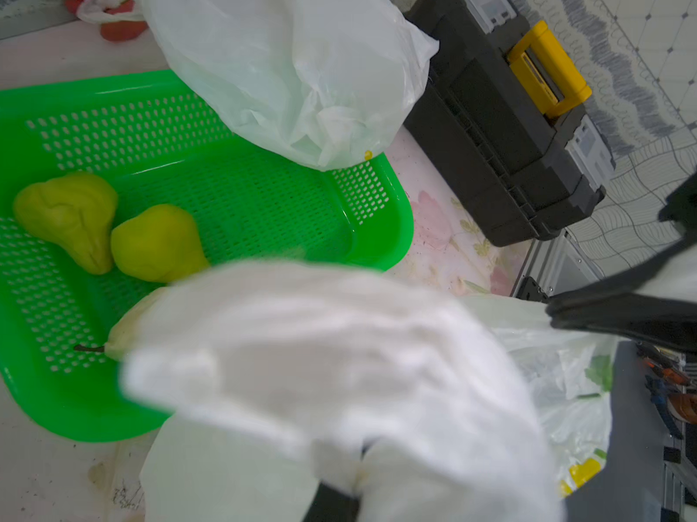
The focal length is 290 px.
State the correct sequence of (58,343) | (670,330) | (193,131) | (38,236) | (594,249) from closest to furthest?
(670,330)
(58,343)
(38,236)
(193,131)
(594,249)

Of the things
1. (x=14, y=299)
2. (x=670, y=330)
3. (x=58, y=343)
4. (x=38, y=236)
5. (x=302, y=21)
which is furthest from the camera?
(x=302, y=21)

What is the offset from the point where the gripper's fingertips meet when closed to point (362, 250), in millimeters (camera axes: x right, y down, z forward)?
(16, -62, 320)

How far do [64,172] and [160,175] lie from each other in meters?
0.079

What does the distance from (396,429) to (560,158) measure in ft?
1.580

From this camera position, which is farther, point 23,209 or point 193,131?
point 193,131

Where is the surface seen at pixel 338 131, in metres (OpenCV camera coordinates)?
(-0.010, -0.134, 0.320)

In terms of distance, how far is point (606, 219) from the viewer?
2.061 feet

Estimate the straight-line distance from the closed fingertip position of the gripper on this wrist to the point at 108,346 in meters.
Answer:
0.251

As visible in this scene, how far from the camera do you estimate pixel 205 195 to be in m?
0.361

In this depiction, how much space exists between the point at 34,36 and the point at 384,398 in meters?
0.511

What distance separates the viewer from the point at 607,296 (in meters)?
0.117

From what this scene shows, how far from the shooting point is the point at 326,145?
1.040 feet

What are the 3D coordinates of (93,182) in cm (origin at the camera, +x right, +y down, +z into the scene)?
(-22.5, -6.6, 26.8)

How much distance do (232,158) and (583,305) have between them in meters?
0.391

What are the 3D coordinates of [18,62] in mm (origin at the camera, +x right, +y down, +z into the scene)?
(-351, -199, 321)

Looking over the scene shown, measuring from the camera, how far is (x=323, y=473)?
0.225 ft

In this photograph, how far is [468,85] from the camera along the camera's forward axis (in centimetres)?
42.7

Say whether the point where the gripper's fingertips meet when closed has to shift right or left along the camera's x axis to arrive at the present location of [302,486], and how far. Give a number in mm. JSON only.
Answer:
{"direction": "left", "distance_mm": 28}

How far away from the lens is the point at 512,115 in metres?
0.412

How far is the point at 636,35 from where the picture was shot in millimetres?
433

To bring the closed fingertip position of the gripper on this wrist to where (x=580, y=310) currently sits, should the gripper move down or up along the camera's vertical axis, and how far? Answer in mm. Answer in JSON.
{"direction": "up", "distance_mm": 28}

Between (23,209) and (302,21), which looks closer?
(23,209)

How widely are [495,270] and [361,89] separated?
40.7 centimetres

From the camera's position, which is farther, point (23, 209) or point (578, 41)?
point (578, 41)

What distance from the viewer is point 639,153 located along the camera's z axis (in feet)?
1.706

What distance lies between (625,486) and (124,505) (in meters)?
0.818
